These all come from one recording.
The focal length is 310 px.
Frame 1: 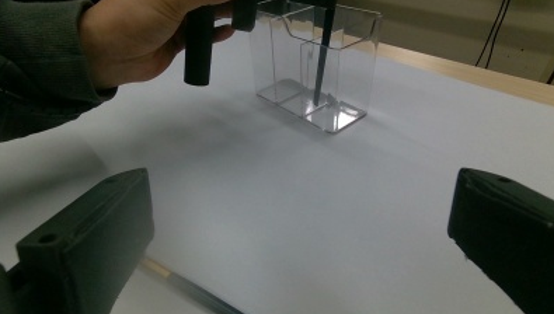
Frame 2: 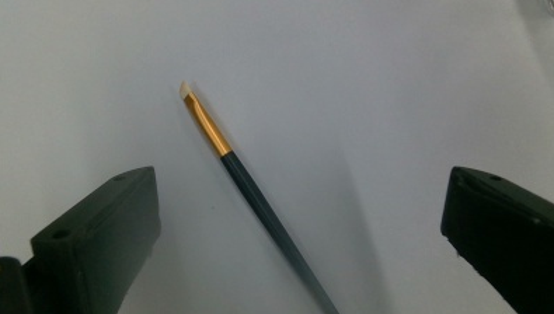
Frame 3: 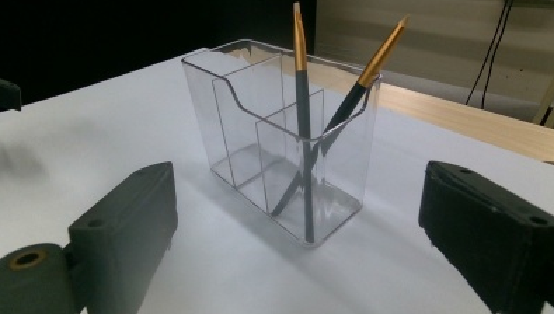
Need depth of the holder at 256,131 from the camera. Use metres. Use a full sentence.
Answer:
The scene depth at the holder at 256,131 is 0.179 m.
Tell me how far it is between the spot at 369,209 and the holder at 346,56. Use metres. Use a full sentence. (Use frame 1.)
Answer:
The actual distance between the spot at 369,209 and the holder at 346,56 is close to 0.127 m.
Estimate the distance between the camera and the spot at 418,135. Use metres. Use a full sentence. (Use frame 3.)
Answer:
The distance from the camera to the spot at 418,135 is 0.292 m.
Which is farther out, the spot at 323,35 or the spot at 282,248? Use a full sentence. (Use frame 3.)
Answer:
Measured from the camera, the farther of the spot at 323,35 and the spot at 282,248 is the spot at 323,35.
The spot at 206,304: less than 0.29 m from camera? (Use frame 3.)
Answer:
yes
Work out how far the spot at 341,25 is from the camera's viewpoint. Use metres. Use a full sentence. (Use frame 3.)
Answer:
The spot at 341,25 has a depth from the camera of 1.523 m.
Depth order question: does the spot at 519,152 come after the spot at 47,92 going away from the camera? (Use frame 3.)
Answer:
no
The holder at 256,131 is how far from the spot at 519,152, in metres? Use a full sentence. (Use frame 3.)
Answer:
The distance from the spot at 519,152 to the holder at 256,131 is 0.266 m.
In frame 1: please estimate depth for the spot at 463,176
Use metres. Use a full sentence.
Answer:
The camera's distance to the spot at 463,176 comes out to 0.082 m.
